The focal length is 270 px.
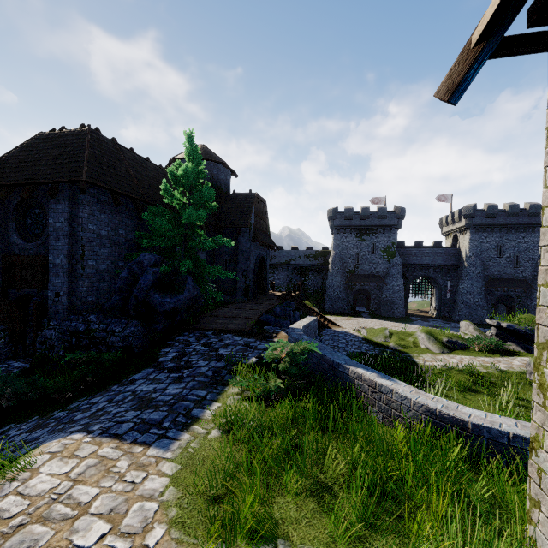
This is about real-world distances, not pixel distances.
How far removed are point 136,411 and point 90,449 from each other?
1249 millimetres

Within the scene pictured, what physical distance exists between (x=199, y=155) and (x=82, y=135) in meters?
5.14

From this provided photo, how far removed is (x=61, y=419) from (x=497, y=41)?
367 inches

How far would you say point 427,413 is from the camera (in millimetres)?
4434

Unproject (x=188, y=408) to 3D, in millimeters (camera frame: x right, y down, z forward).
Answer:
(-1655, 2621, 5324)

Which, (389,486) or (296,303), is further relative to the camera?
(296,303)

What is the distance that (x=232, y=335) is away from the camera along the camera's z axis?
11.0m

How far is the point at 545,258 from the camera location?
255cm

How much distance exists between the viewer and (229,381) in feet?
21.7

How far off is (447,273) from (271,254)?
29413 millimetres

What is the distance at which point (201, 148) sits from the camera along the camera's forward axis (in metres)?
24.8

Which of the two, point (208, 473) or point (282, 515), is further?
point (208, 473)

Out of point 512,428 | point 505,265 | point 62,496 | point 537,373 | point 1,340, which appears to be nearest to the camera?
point 537,373

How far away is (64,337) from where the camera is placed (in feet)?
35.3

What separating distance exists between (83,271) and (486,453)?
43.5 feet

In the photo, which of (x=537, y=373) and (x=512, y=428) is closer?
(x=537, y=373)

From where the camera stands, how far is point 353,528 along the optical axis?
2.95 metres

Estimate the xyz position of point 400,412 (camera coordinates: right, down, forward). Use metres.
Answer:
(2.24, 2.45, 4.86)

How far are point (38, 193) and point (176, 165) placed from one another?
5946 mm

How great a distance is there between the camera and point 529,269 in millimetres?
39125

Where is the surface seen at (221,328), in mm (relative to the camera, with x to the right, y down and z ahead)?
(-2264, 2338, 11781)

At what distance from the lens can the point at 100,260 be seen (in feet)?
39.0

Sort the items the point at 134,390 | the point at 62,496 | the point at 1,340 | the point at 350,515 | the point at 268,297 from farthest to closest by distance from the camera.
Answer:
the point at 268,297, the point at 1,340, the point at 134,390, the point at 62,496, the point at 350,515
